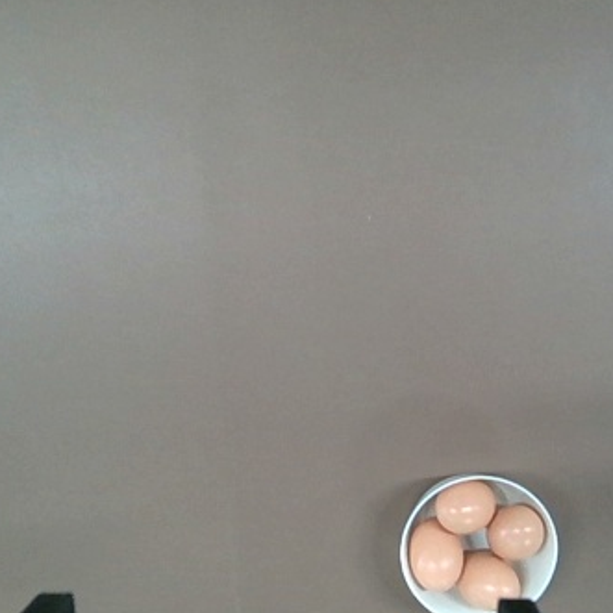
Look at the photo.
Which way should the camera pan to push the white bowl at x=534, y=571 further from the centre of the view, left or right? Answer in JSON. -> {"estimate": "left"}
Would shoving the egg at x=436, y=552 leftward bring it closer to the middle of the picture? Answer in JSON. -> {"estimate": "yes"}
